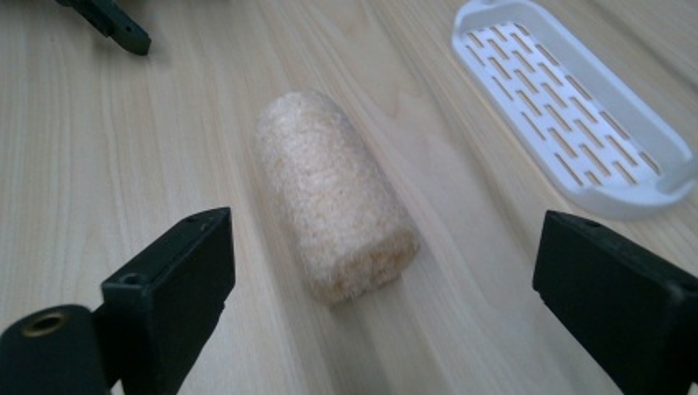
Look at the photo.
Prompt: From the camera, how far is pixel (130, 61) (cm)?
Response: Approximately 23.4 cm.

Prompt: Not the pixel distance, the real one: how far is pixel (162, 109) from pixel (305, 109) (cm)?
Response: Roughly 11.3 cm in a straight line.

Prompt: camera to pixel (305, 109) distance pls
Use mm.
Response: It's about 150 mm away.

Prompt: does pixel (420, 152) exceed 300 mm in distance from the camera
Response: no

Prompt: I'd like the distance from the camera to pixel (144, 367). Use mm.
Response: Approximately 61 mm.

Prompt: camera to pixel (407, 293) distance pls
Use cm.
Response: About 15.8 cm from the camera.

